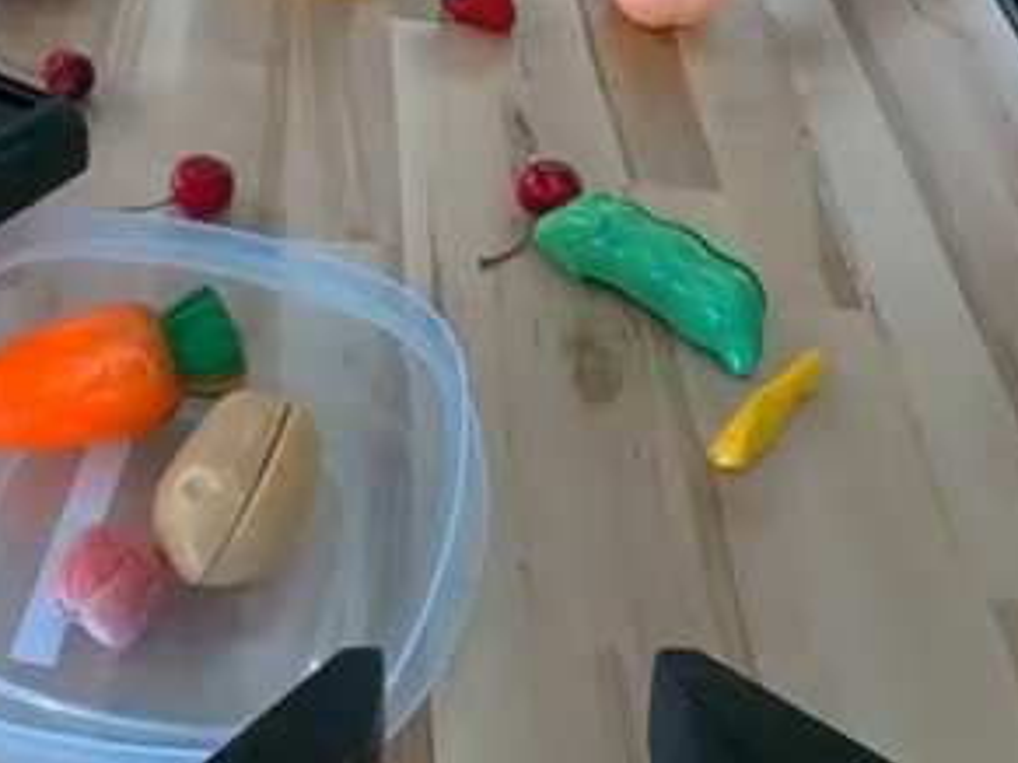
Length of the green pepper?
1. 8.3 centimetres 2. 11.8 centimetres
Answer: 1
Which one's further back, the orange carrot or the green pepper?
1. the green pepper 2. the orange carrot
Answer: 1
camera to the red cherry at (64, 61) distance pls
1. 22.8 centimetres 2. 42.2 centimetres
Answer: 2
Ignore everything else; how wide is the green pepper?
1. 3.0 centimetres 2. 1.8 centimetres
Answer: 1
